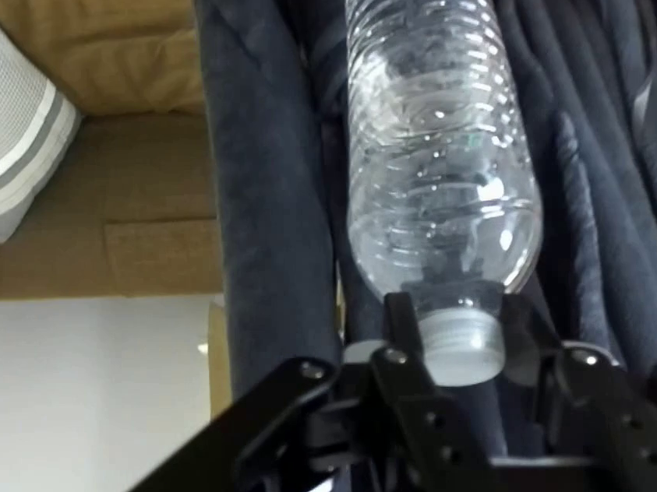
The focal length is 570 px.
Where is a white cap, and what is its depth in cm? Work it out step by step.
Pixel: (461, 329)
Edge pixels: (457, 308), (468, 385)
Apparent span = √((468 - 457)² + (385 - 308)²) = 78 px
Actual span ≈ 2.3 cm
Depth = focal length · actual span / apparent span = 570 · 2.3 / 78 = 16.8 cm
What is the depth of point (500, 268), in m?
0.167
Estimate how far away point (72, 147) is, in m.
1.197
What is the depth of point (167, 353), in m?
1.467
